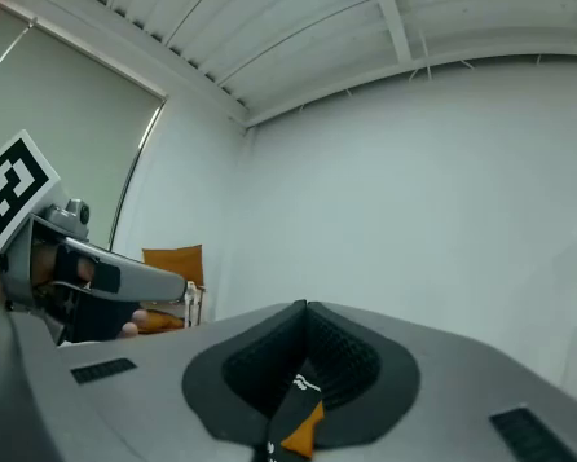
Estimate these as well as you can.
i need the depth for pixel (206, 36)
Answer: 128.6 centimeters
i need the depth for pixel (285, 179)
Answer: 184.4 centimeters
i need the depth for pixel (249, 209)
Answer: 205.6 centimeters
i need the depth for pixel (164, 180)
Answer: 165.0 centimeters
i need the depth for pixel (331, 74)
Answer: 153.7 centimeters
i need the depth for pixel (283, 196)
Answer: 180.4 centimeters
